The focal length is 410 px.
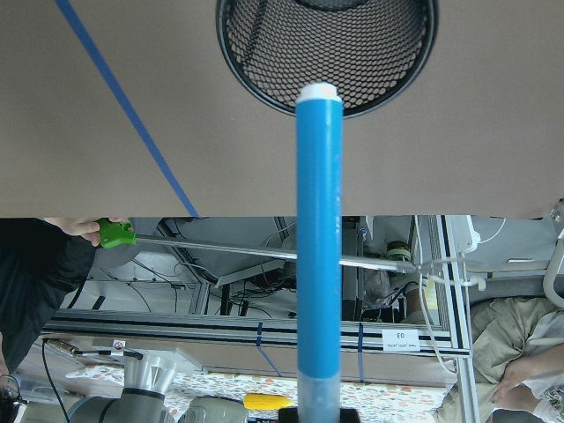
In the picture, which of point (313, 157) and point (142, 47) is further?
point (142, 47)

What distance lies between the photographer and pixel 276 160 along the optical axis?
1.257 feet

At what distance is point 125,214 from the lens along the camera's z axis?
0.496 m

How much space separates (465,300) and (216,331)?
0.638m

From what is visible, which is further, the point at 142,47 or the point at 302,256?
the point at 142,47

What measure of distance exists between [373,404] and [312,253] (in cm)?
145.5

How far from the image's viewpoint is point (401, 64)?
0.188 meters

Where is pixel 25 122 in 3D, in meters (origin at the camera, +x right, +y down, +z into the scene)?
(-0.241, -0.082, 0.379)

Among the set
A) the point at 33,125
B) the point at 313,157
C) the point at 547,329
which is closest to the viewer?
the point at 313,157

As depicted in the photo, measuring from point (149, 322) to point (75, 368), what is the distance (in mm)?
565

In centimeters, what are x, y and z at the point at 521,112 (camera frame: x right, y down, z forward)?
(18.0, -7.4, 30.5)

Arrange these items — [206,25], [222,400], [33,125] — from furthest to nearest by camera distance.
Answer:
[222,400] → [33,125] → [206,25]

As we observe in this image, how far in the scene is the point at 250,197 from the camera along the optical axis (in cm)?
43.6

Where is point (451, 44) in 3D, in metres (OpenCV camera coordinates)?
(0.112, -0.109, 0.268)

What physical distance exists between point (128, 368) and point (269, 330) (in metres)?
0.453

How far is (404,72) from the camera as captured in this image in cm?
18.5

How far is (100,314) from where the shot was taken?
1.135 m

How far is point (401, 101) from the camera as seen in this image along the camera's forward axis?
1.018 ft

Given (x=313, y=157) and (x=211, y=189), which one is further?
(x=211, y=189)

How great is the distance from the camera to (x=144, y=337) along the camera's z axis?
107.0 cm

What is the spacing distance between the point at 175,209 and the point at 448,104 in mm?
310

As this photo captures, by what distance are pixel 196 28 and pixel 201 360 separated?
1.084m

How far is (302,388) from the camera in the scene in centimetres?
11.9
